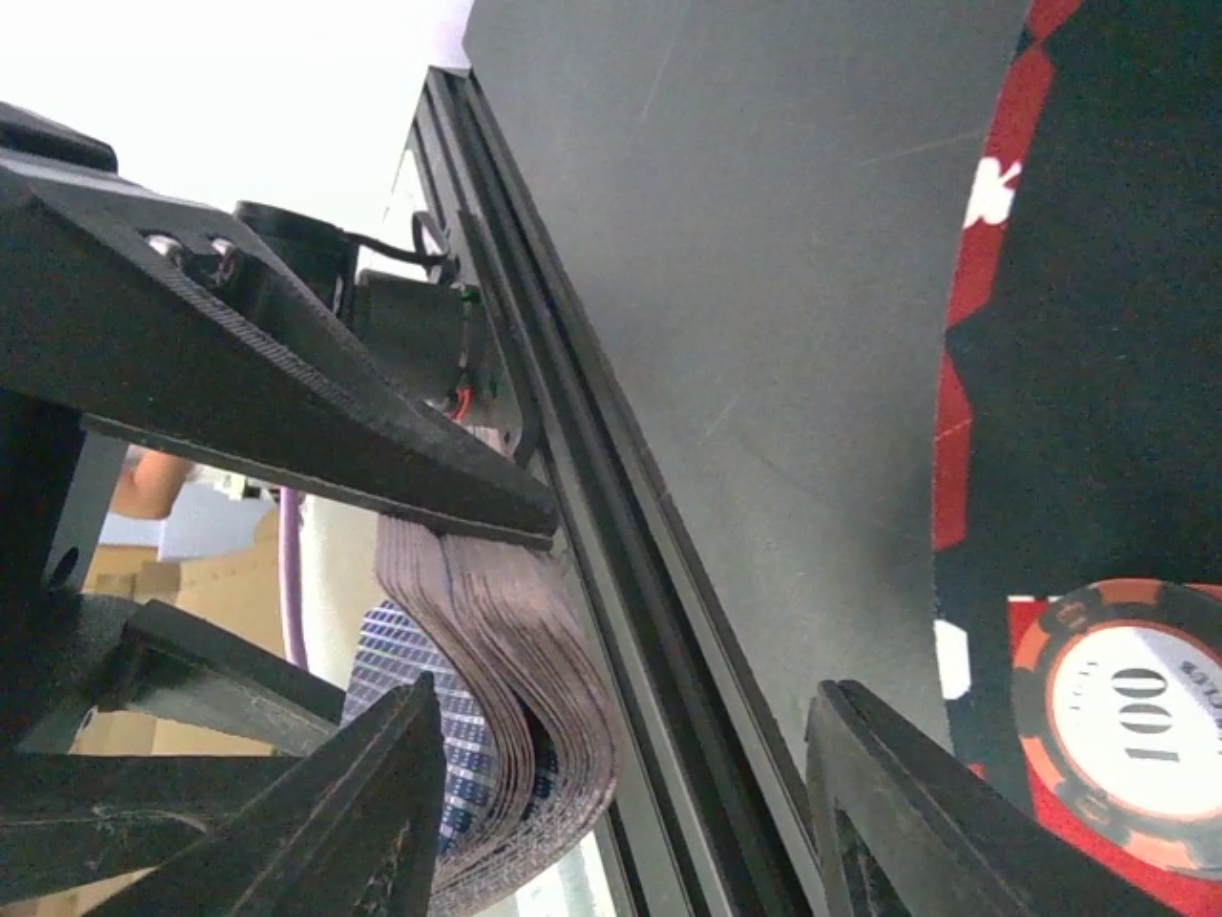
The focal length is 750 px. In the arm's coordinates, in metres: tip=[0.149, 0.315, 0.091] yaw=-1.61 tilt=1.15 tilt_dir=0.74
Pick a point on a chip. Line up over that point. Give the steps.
Chip: at (1117, 667)
Where the gripper would land: (625, 720)
Offset right in the picture ~ 0.026 m
Offset up in the picture ~ 0.006 m
Picture right, in the arm's axes = (cos(yaw), sin(yaw)) = (cos(-1.61), sin(-1.61)) = (-0.039, -0.999)
Picture up, in the arm's axes = (-sin(yaw), cos(yaw)) = (0.999, -0.039)
Move = offset right * picture right + offset up * picture up = 0.026 * (-0.039, -0.999) + 0.006 * (0.999, -0.039) = (0.005, -0.026) m
Goal = tip + move = (0.149, 0.315) + (0.005, -0.026) = (0.154, 0.289) m
Distance to move = sqrt(0.005**2 + (-0.026)**2) = 0.026 m
Lined up already (within 0.02 m)? 0.026 >= 0.02, so no
